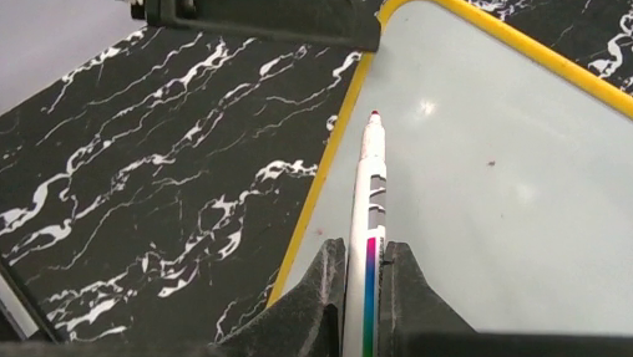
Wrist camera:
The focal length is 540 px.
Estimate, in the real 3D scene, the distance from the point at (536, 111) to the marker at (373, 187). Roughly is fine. 8 cm
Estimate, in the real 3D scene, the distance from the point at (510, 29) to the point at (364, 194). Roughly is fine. 10 cm
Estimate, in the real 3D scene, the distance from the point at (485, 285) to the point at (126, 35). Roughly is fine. 51 cm
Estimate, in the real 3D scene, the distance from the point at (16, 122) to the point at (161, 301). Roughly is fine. 26 cm
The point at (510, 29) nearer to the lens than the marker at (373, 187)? no
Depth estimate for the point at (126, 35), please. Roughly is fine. 61 cm
